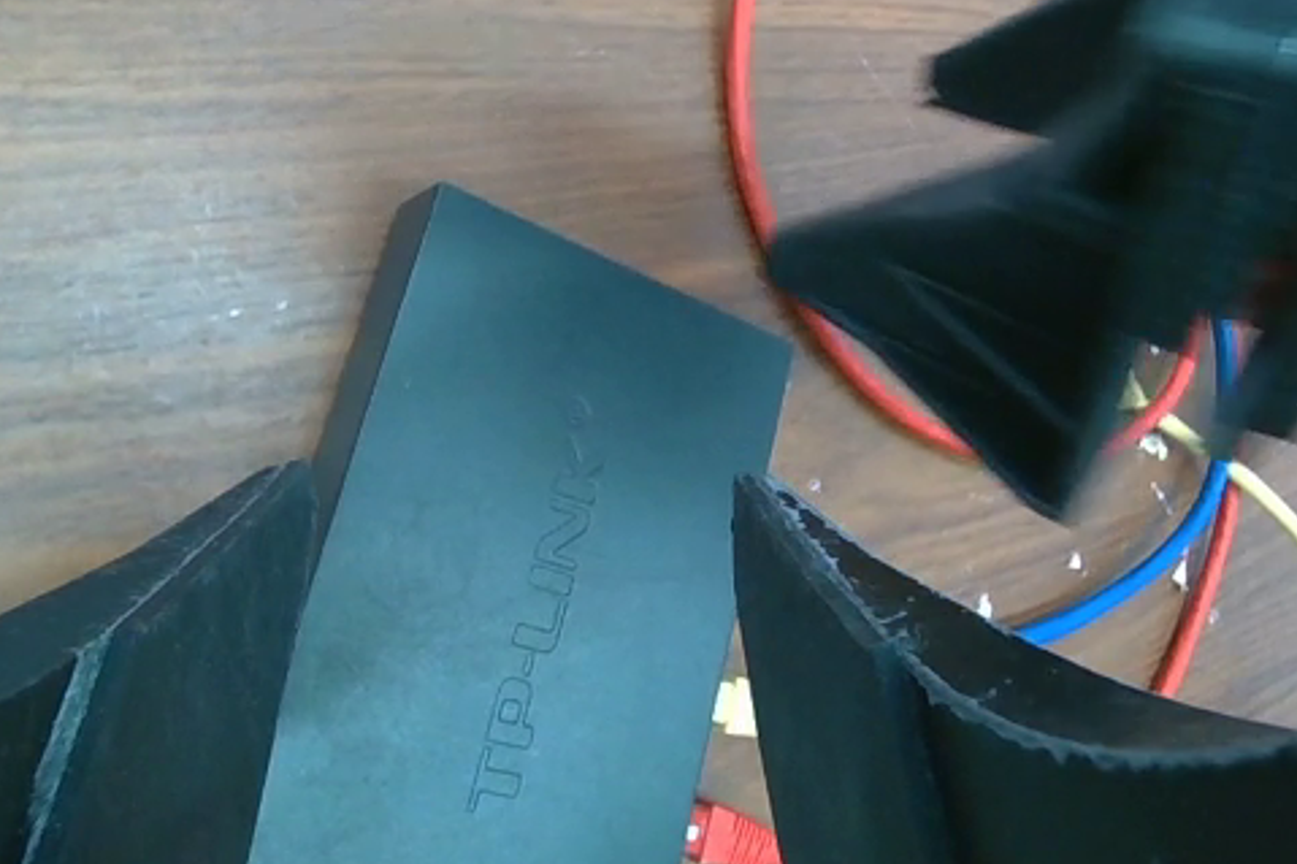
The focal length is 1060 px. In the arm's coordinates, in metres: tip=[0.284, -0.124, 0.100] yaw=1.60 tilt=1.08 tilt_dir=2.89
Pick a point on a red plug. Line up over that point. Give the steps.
Red plug: pixel (727, 838)
Spot straight below the gripper: (376, 492)
Offset right in the image ≈ 0.092 m
Offset up in the image ≈ -0.080 m
Image right, in the arm's axes = (cos(yaw), sin(yaw)) = (cos(1.60), sin(1.60)) = (-0.029, 1.000)
Image up, in the arm's axes = (-sin(yaw), cos(yaw)) = (-1.000, -0.029)
Move = offset right × image right + offset up × image up = 0.092 × (-0.029, 1.000) + (-0.080) × (-1.000, -0.029) = (0.077, 0.094) m
Goal = tip + move = (0.284, -0.124) + (0.077, 0.094) = (0.361, -0.030) m
Length of the move = √(0.077² + 0.094²) = 0.122 m
Lined up already (within 0.02 m)? 0.122 ≥ 0.02, so no
